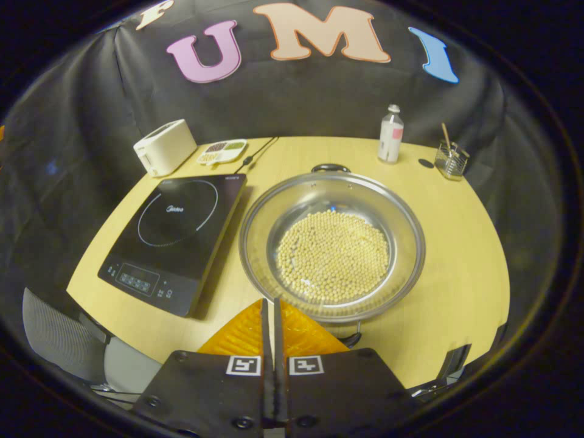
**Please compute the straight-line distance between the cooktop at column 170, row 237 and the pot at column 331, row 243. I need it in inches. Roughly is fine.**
11

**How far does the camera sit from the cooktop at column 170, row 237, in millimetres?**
302

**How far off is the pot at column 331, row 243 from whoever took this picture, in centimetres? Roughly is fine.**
33

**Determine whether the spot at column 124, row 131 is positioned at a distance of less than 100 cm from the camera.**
Yes.

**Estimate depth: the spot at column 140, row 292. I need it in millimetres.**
222

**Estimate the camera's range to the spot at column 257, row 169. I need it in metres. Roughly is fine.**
0.54

